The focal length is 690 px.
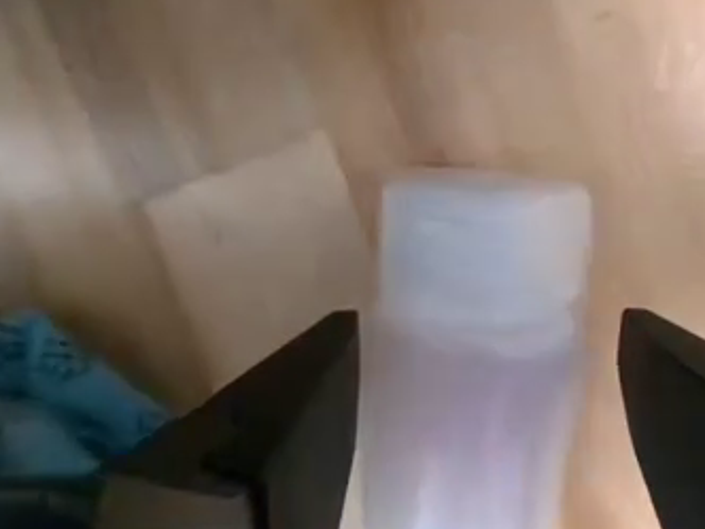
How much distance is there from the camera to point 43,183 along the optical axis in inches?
5.70

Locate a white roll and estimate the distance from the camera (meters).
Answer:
(476,379), 0.116 meters

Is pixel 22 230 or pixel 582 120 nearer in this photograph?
pixel 582 120

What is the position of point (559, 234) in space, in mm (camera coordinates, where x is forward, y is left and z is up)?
(108, -34, 5)

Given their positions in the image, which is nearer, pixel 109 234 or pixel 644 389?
pixel 644 389

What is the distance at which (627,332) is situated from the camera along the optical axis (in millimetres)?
98

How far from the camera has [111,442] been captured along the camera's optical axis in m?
0.134

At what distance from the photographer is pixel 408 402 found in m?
0.122

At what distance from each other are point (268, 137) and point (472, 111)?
0.038 m

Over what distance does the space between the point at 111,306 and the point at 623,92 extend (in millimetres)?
108

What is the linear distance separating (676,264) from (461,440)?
0.156ft

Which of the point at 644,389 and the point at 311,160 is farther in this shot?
the point at 311,160

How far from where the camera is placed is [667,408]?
0.084 metres

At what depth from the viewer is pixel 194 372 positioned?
0.477ft

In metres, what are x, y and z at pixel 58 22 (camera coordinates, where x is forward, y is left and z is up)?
(0.135, 0.056, 0.047)

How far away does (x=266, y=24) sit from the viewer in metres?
0.122

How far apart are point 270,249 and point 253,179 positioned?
0.014m

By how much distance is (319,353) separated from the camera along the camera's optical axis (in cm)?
8.9
